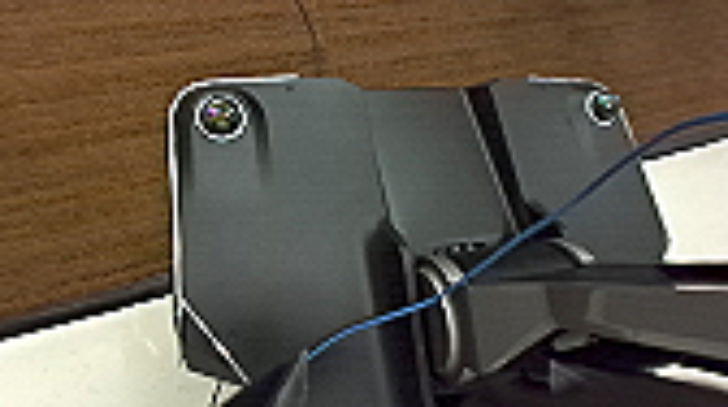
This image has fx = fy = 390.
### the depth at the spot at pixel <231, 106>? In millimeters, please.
430 millimetres.

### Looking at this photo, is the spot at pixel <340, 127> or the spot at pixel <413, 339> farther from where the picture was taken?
The spot at pixel <340, 127>.

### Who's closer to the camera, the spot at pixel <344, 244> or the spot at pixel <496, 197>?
The spot at pixel <344, 244>.

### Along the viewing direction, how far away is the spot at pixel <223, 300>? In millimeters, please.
389 millimetres.

